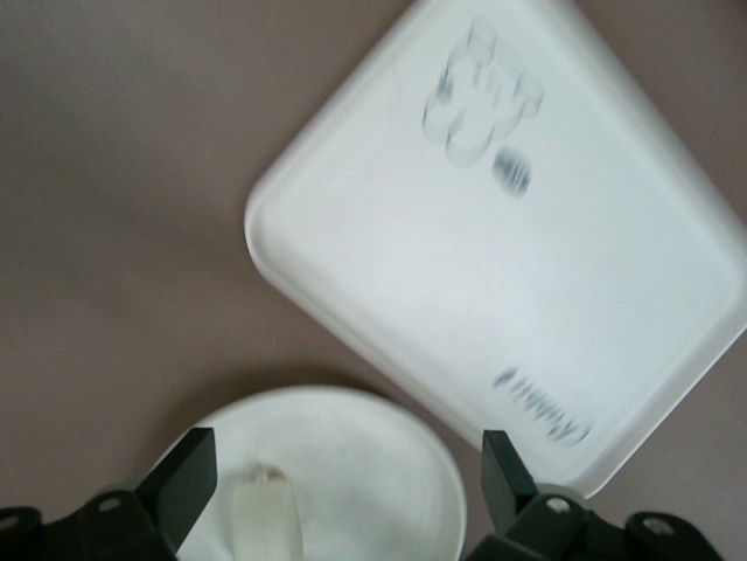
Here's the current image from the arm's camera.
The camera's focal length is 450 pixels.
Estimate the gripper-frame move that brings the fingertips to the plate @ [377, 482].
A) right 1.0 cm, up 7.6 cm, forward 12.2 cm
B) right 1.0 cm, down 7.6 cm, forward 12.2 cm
B

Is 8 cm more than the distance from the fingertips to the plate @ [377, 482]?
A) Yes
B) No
B

